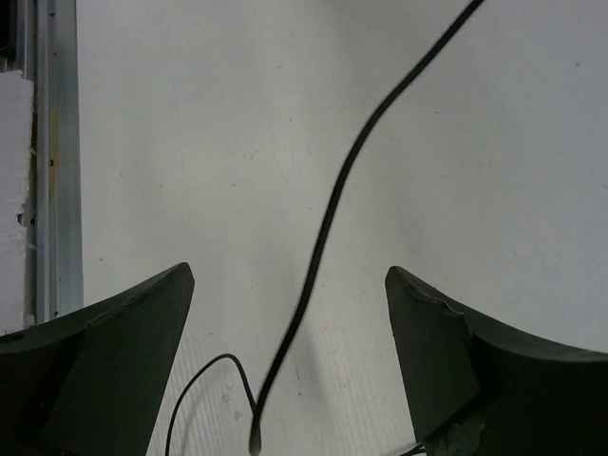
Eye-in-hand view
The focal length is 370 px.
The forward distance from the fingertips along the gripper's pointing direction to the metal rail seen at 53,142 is 21.0 cm.
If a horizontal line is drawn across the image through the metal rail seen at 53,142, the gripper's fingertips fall below it.
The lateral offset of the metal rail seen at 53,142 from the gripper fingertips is 23.8 cm left.
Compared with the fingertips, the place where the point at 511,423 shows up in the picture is lower.
